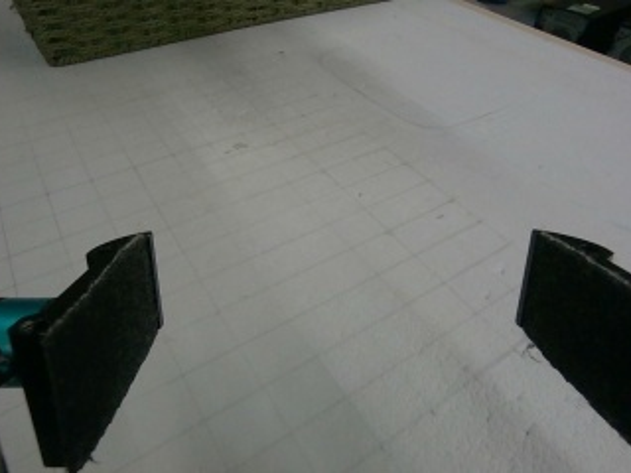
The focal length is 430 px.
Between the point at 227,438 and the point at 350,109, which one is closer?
the point at 227,438

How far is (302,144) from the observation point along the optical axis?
270 millimetres

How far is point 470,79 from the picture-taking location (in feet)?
1.130

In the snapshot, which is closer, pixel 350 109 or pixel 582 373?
pixel 582 373

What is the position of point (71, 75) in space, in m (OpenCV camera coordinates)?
(-0.190, -0.125, 0.322)

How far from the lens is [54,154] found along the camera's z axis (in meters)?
0.249

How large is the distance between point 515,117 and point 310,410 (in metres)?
0.254

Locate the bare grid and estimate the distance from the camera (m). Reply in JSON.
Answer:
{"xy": [320, 215], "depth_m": 0.225}

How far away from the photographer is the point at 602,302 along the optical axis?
0.077m

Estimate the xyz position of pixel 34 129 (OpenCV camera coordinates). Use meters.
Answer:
(-0.183, -0.070, 0.267)

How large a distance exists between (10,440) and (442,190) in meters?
0.226

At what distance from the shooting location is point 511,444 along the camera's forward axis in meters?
0.150

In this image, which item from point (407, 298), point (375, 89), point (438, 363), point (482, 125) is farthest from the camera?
point (375, 89)

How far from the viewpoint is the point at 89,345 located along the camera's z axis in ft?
0.219

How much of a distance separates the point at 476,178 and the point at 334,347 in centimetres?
14.4

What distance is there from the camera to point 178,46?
1.209 feet

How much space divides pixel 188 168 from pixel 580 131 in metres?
0.260

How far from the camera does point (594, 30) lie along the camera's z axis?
1.510m
